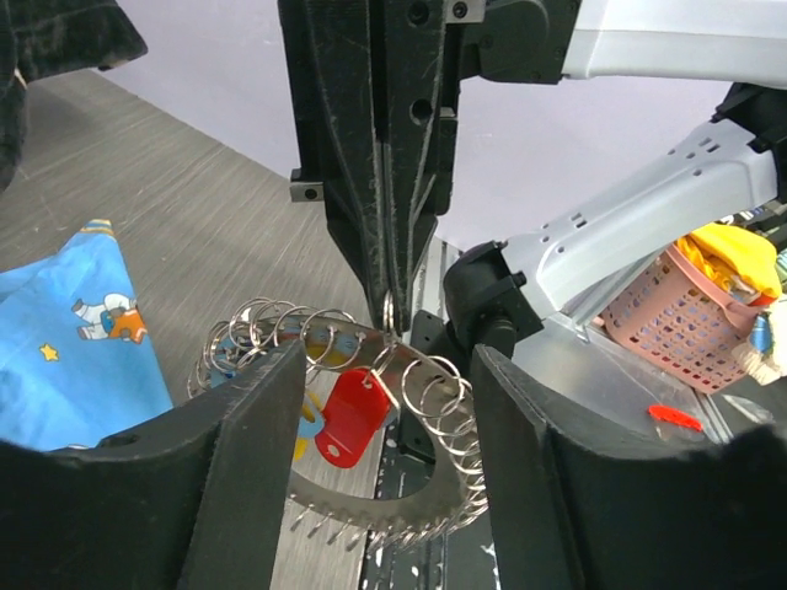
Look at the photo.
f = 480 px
[request] Give the lateral move that would center the gripper on the blue printed cloth at [80, 374].
[reply] Something like 19.5 cm left.
[request] Tell me how much farther the gripper must advance to line up with the blue printed cloth at [80, 374].
[reply] It's 7.1 cm.
[request] The red-headed key at [357, 408] is on the left or the right of the end effector?
[reply] Should be left.
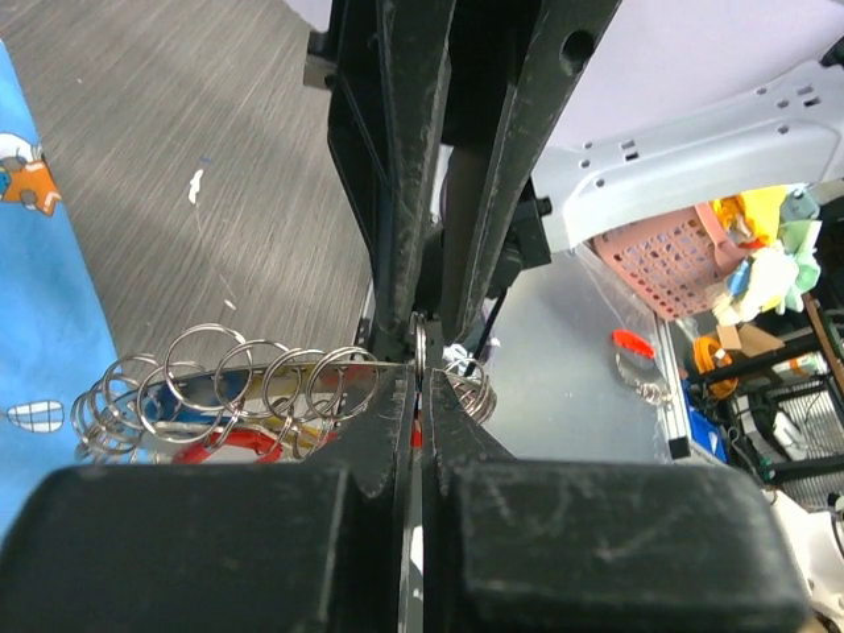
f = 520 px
[request] Give the lateral move that would center the gripper on the blue cloth at [57, 348].
[reply] Something like 17.9 cm left.
[request] Tell me how much farther the gripper must advance to line up with the blue cloth at [57, 348].
[reply] It's 6.7 cm.
